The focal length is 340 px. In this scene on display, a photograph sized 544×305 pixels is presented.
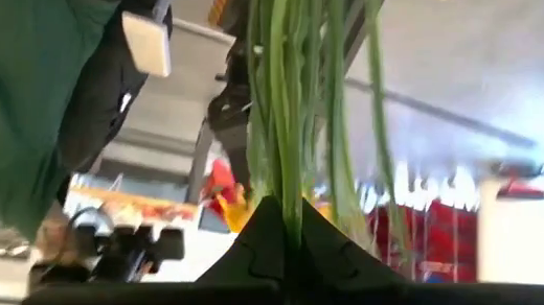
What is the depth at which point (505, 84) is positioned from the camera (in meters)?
2.132

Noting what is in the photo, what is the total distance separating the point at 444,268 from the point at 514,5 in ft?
11.062

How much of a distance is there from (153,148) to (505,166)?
11.088 ft

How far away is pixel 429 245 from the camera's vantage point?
166.90 inches

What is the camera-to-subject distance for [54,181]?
96.4 cm

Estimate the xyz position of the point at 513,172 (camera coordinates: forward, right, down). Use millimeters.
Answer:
(3472, 2392, 203)

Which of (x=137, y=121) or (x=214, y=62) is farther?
(x=137, y=121)

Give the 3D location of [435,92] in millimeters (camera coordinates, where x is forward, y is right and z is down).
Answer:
(2320, 1090, -402)

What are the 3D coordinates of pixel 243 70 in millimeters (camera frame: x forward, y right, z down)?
(528, -45, -128)

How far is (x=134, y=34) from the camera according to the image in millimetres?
749

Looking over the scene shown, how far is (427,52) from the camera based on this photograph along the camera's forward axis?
194.3 cm

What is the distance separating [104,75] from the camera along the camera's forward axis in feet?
2.967

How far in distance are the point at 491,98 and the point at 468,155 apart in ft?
3.560

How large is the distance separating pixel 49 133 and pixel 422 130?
271.7 centimetres

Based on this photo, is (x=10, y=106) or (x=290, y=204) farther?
(x=10, y=106)

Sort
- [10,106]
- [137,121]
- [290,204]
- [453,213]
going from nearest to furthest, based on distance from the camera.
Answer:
[290,204], [10,106], [137,121], [453,213]

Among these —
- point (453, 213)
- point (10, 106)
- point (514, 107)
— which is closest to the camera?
point (10, 106)

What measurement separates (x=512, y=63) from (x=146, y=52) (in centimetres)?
200.0

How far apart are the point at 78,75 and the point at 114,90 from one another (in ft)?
0.334

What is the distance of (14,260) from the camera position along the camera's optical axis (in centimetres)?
355.4

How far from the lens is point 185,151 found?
3.197 metres

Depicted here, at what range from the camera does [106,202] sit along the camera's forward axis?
2359 mm

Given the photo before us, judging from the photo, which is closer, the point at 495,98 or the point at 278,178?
the point at 278,178
